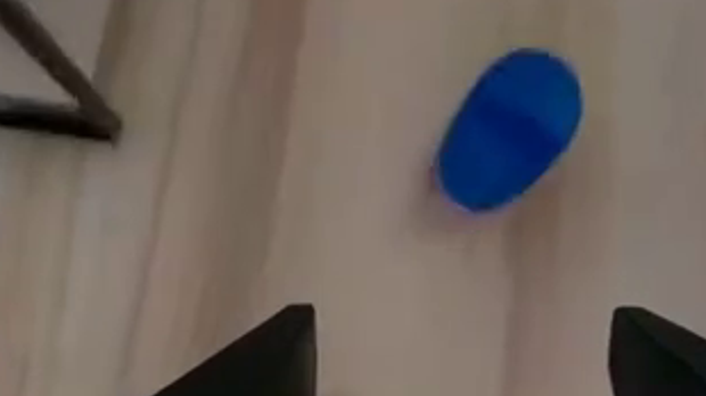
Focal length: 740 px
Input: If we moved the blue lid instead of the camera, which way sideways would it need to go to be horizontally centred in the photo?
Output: left
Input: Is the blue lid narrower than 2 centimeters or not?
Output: nope
